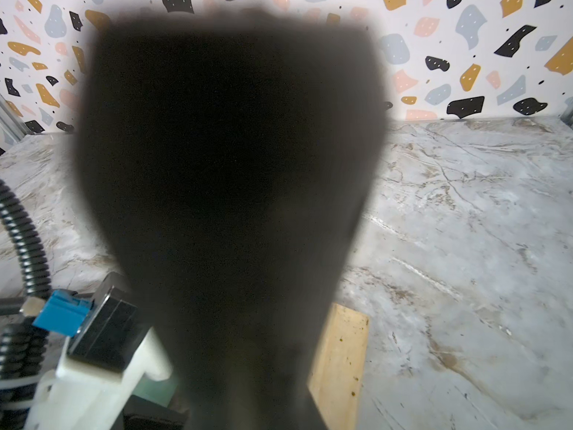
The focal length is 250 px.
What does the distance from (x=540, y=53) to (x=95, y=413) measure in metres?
0.656

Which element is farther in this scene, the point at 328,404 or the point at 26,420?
the point at 328,404

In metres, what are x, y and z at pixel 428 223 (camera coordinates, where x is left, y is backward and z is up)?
(-0.172, -0.330, -0.010)

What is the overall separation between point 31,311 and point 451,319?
0.312 m

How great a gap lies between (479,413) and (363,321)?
10.4cm

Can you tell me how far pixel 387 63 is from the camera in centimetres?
45.5

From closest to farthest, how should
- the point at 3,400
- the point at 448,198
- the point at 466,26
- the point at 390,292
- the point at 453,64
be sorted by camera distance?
1. the point at 3,400
2. the point at 390,292
3. the point at 448,198
4. the point at 466,26
5. the point at 453,64

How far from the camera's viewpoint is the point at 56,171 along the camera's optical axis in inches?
17.43

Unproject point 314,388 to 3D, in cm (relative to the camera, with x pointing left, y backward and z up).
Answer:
(-1.9, -18.3, -11.8)

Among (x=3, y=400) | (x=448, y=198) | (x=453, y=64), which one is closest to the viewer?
(x=3, y=400)

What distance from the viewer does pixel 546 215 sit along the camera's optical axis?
0.332 meters

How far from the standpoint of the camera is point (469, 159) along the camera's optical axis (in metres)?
0.406

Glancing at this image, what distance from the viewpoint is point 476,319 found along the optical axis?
0.256 metres

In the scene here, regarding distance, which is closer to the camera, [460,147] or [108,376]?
[108,376]

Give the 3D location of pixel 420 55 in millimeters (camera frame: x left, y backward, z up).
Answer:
(-219, -444, 247)

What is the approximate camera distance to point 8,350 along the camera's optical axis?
3.34 inches

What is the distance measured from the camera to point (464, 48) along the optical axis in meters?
0.432

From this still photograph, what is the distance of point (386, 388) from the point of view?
0.219 m

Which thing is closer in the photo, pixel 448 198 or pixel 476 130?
pixel 448 198

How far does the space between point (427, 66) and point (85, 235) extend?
60.9cm

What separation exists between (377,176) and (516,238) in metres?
0.164

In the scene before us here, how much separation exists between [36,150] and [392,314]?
29.69 inches

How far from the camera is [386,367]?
9.00 inches
